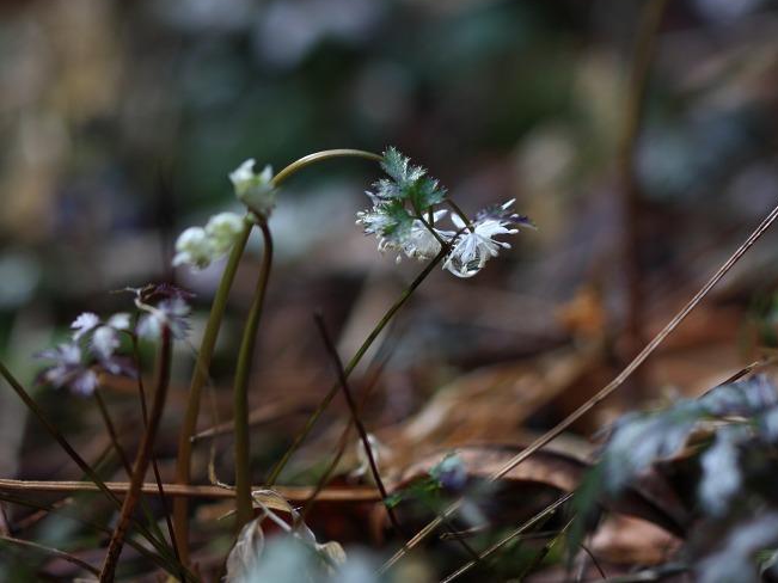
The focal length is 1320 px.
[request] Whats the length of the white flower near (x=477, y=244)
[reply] 1.5cm.
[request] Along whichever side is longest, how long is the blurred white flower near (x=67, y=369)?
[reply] 1.0cm.
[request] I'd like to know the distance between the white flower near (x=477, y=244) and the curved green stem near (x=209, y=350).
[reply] 4.6cm.
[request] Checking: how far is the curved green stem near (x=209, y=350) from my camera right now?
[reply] 21.0cm.
